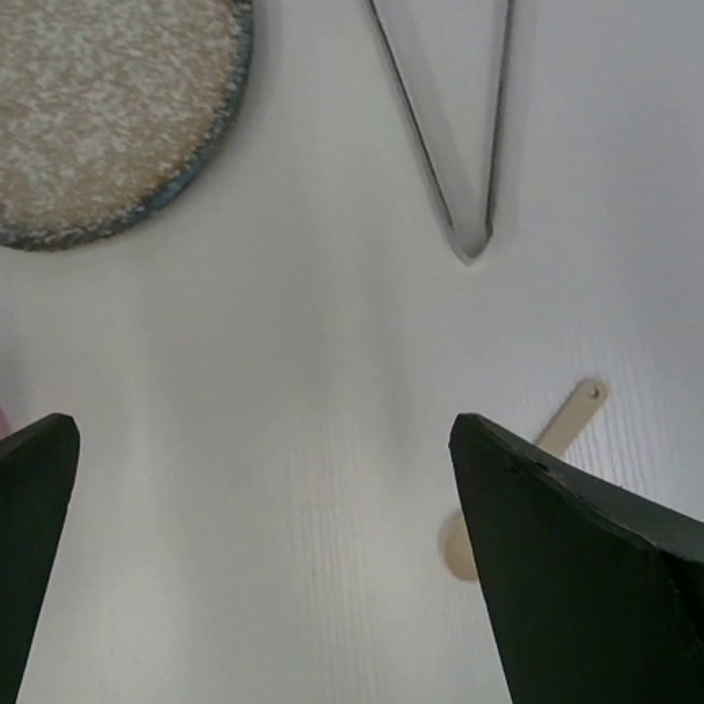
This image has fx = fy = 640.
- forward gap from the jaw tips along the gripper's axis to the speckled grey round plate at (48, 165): 0.302 m.
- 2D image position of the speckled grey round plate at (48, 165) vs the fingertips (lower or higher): Higher.
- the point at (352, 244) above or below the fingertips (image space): Above.
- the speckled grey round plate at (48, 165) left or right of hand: Left.
